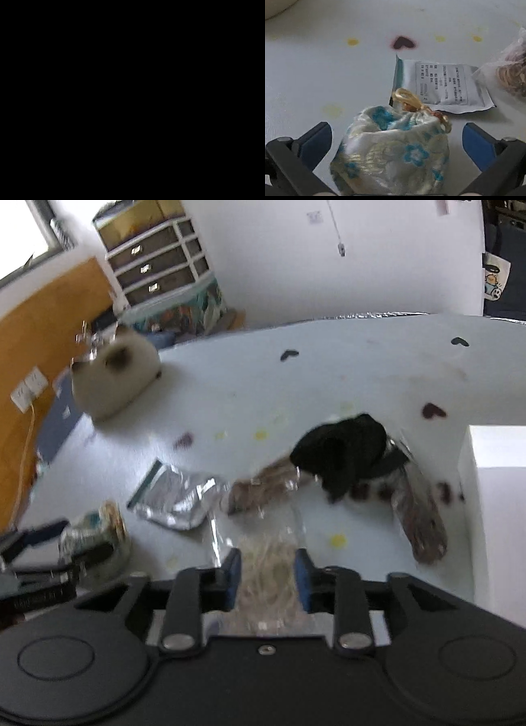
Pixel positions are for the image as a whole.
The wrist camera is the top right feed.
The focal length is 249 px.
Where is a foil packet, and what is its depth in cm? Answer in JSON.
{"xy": [445, 87], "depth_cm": 24.5}
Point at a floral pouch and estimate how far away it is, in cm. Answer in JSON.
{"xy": [395, 154], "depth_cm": 11.9}
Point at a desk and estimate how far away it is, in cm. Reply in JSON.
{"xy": [338, 12], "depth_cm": 35.1}
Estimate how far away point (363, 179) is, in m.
0.117
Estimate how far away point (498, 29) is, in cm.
34.9
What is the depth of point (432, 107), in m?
0.226
